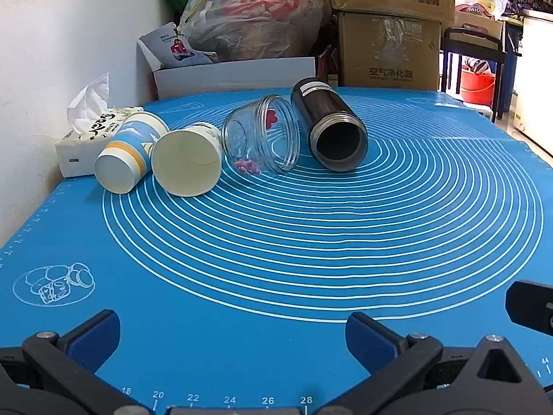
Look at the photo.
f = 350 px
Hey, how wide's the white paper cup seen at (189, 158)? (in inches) 2.7
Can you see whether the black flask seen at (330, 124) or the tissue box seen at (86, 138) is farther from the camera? tissue box
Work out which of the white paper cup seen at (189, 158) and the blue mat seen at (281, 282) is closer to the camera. blue mat
